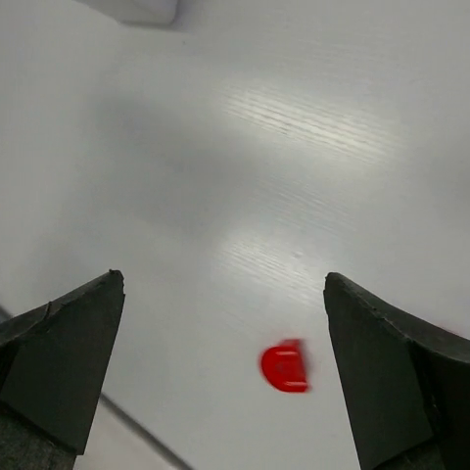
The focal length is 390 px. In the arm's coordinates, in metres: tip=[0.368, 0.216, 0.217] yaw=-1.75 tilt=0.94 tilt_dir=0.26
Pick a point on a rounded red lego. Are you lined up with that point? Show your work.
Rounded red lego: at (285, 366)
Where the gripper would land if lowered straight down: (353, 243)
Error right in the image ≈ -0.058 m
Error up in the image ≈ -0.114 m
Image right, in the arm's axes = (cos(yaw), sin(yaw)) = (cos(-1.75), sin(-1.75)) = (-0.178, -0.984)
Image up, in the arm's axes = (-sin(yaw), cos(yaw)) = (0.984, -0.178)
Move = error right * image right + error up * image up = -0.058 * (-0.178, -0.984) + (-0.114) * (0.984, -0.178) = (-0.102, 0.077) m
Goal = tip + move = (0.368, 0.216) + (-0.102, 0.077) = (0.266, 0.293) m
Distance to move = sqrt((-0.102)^2 + 0.077^2) = 0.128 m
Lined up (within 0.02 m)? 0.128 >= 0.02, so no
